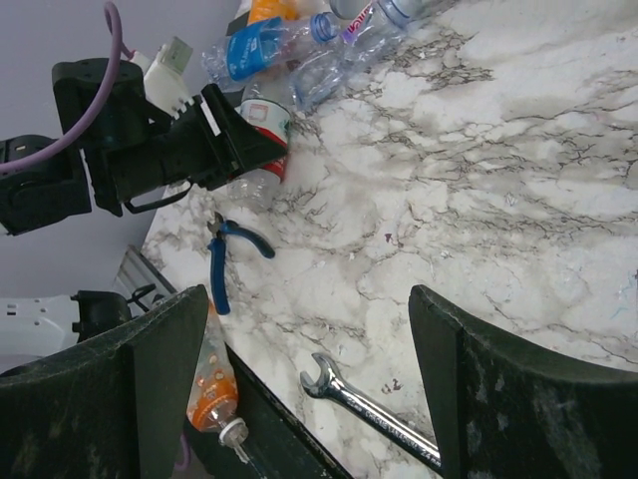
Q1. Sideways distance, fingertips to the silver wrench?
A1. The off-center distance of the silver wrench from the gripper centerline is 15 mm to the right.

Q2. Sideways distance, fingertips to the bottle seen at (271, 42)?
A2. The off-center distance of the bottle seen at (271, 42) from the gripper centerline is 55 mm to the left.

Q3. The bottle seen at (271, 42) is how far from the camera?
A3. The bottle seen at (271, 42) lies at roughly 484 mm from the camera.

